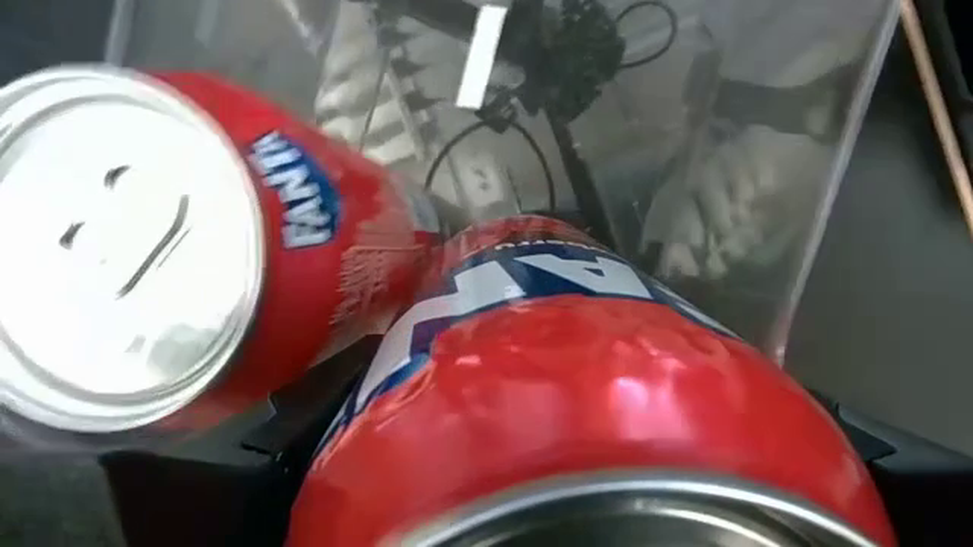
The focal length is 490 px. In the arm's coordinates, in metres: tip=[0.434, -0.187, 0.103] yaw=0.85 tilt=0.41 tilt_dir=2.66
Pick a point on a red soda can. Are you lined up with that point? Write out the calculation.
Red soda can: pixel (566, 417)
Going straight down, the gripper lands at: (537, 364)
Error right in the picture: about 0.004 m
Error up in the picture: about 0.001 m
Picture right, in the arm's axes = (cos(yaw), sin(yaw)) = (cos(0.85), sin(0.85)) = (0.660, 0.751)
Picture up, in the arm's axes = (-sin(yaw), cos(yaw)) = (-0.751, 0.660)
Move = error right * picture right + error up * picture up = 0.004 * (0.660, 0.751) + 0.001 * (-0.751, 0.660) = (0.002, 0.004) m
New position = tip + move = (0.434, -0.187) + (0.002, 0.004) = (0.436, -0.183) m
Distance to move = sqrt(0.002^2 + 0.004^2) = 0.004 m
Lined up (within 0.02 m)? 0.004 < 0.02, so yes
